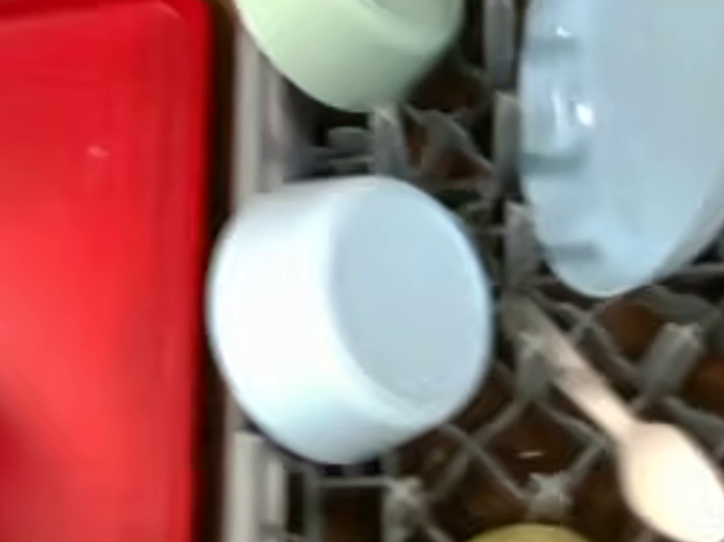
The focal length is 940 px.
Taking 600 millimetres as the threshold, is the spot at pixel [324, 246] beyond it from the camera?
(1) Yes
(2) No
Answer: (2) No
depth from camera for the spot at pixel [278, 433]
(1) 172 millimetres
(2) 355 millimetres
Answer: (2) 355 millimetres
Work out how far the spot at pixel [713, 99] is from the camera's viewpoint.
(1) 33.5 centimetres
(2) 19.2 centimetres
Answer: (1) 33.5 centimetres
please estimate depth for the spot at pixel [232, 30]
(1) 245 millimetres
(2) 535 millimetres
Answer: (2) 535 millimetres
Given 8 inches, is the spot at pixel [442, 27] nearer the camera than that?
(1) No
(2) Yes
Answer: (1) No
